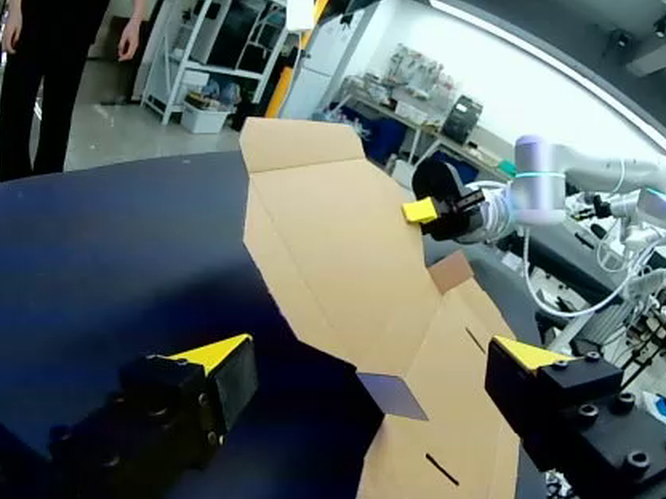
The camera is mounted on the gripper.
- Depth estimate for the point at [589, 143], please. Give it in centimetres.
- Its depth is about 360.2 centimetres.
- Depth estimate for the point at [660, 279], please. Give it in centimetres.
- Its depth is about 115.7 centimetres.
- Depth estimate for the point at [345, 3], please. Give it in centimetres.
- Its depth is about 99.2 centimetres.
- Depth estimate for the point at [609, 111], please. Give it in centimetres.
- Its depth is about 333.9 centimetres.
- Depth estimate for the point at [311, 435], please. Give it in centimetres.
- Its depth is about 23.1 centimetres.
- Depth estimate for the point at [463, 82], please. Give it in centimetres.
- Its depth is about 422.5 centimetres.
